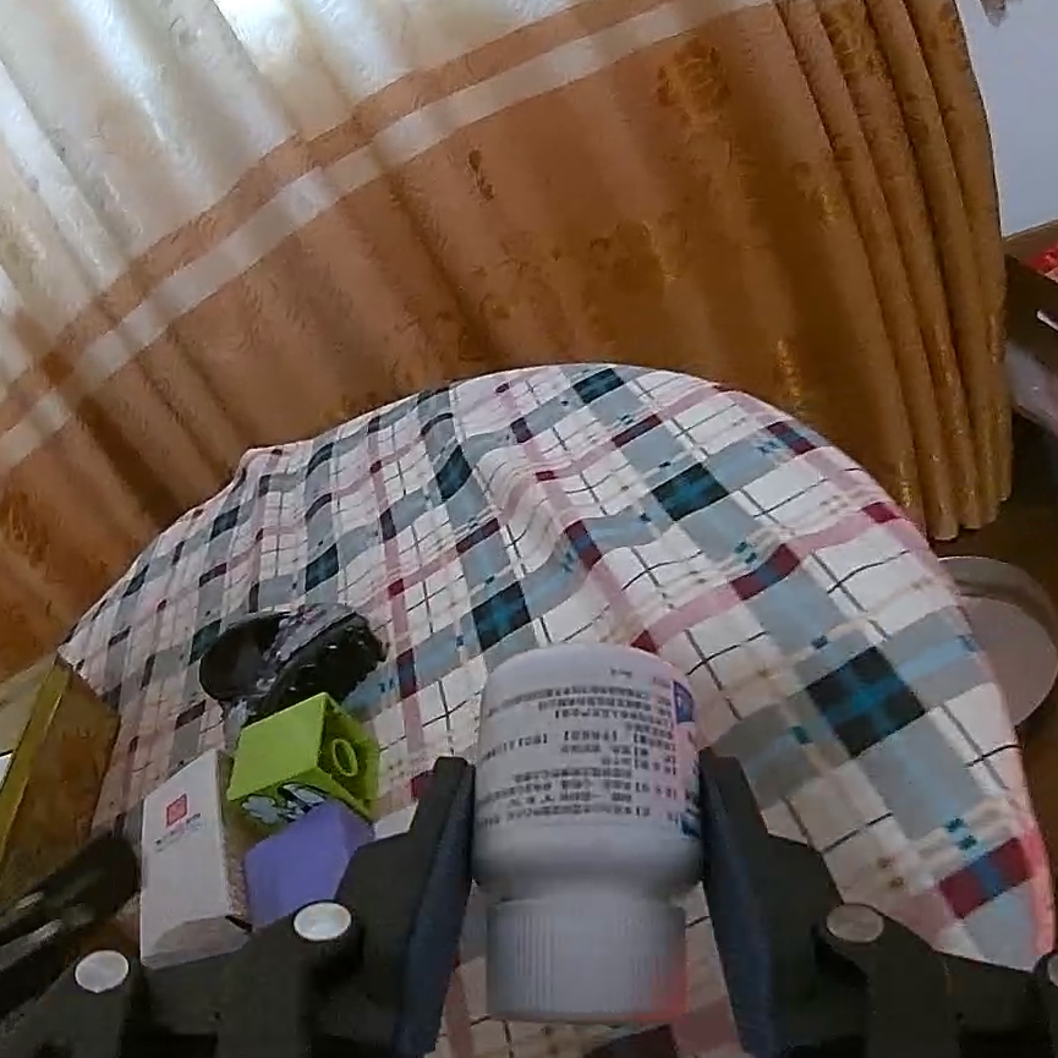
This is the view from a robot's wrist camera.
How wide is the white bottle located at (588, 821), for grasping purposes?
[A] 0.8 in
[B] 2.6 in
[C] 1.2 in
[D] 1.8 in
C
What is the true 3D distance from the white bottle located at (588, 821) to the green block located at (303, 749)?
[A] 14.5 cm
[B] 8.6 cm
A
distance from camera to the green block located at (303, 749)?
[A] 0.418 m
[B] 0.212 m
B
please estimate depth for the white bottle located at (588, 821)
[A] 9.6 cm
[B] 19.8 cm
A
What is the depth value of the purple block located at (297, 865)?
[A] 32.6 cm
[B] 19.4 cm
B
